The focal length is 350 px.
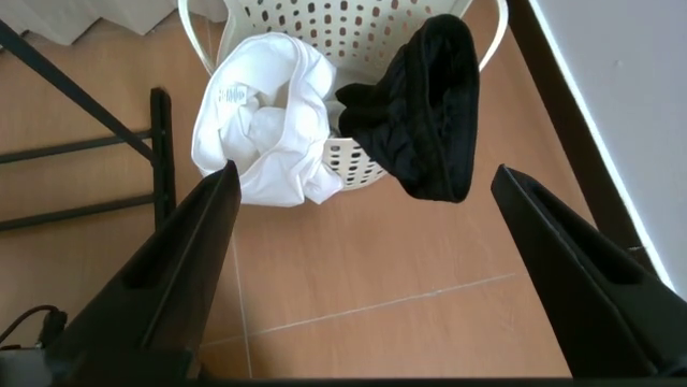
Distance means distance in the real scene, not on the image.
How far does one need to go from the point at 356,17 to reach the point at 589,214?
697 mm

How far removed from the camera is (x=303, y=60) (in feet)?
1.506

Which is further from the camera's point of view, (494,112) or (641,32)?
(494,112)

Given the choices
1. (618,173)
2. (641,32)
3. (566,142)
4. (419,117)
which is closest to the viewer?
(419,117)

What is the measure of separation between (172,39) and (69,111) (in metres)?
0.311

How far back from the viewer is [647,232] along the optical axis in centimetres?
69.9

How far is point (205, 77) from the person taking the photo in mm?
887

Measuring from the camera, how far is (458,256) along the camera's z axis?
76.7 cm

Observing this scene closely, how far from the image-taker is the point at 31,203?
0.772 meters

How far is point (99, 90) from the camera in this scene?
866 mm

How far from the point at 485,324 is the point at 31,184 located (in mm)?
1054

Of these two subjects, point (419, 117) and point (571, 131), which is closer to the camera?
point (419, 117)

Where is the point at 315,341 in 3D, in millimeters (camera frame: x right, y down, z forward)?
(-53, 302, 703)

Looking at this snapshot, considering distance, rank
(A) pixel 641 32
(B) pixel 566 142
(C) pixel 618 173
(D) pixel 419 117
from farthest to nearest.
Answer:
(B) pixel 566 142 > (C) pixel 618 173 > (A) pixel 641 32 > (D) pixel 419 117

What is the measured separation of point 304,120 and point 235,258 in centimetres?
42.8

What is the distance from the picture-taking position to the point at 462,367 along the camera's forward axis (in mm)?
696

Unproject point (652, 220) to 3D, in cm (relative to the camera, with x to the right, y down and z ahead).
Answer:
(62.2, 5.8, 69.0)

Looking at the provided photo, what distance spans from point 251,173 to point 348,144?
14.6 cm

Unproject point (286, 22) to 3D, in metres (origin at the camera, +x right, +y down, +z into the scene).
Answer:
(-0.110, -0.337, 0.688)

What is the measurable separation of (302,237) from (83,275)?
0.469 meters

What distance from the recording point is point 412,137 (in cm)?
45.3

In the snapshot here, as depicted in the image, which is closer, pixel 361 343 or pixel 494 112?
pixel 361 343

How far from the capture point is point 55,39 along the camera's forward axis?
849 millimetres
